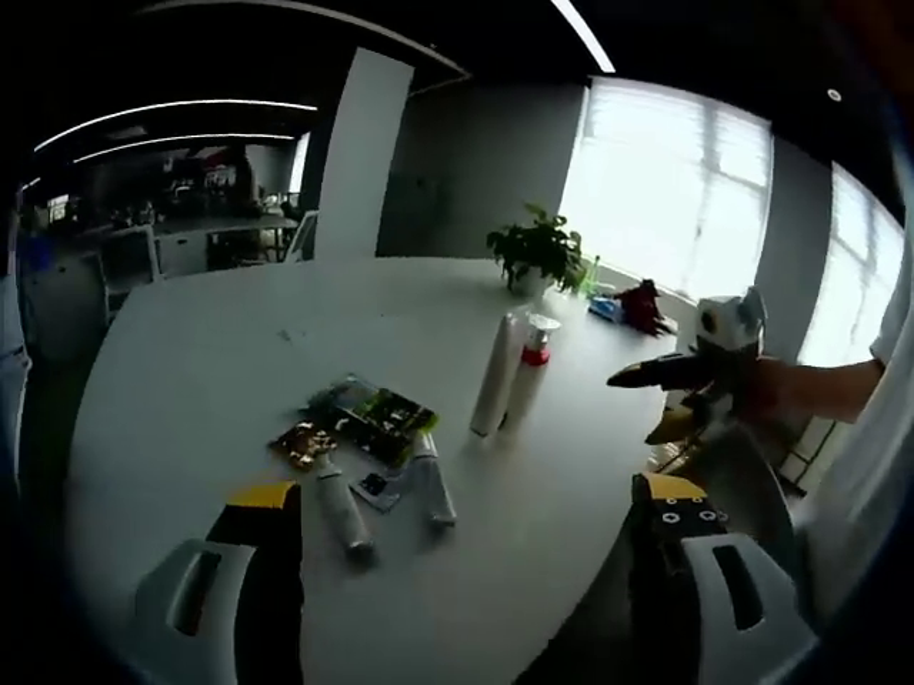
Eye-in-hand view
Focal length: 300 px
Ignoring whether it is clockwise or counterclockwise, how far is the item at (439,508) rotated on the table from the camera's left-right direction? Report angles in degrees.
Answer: 75
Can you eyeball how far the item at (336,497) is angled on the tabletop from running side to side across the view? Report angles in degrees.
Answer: 54
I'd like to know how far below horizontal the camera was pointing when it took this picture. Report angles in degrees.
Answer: 25
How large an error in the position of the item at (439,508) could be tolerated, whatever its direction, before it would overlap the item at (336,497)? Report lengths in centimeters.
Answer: 5.9
